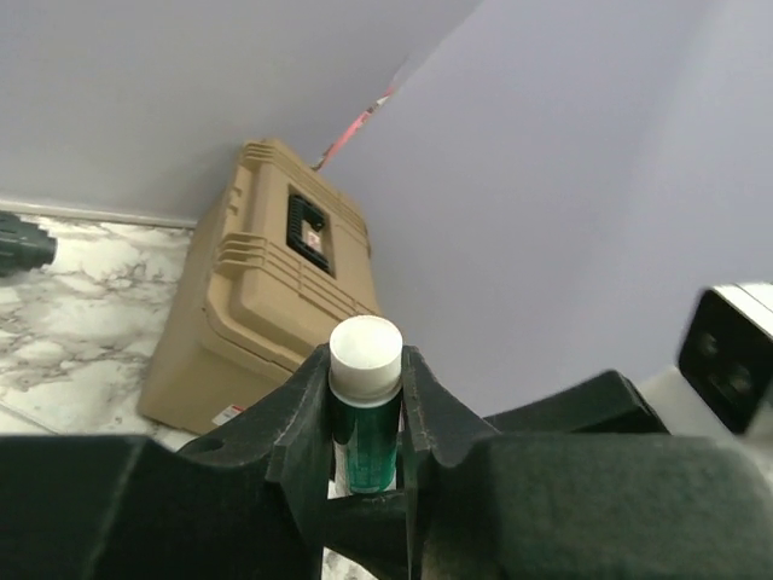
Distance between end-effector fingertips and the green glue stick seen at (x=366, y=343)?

My estimate: 29 mm.

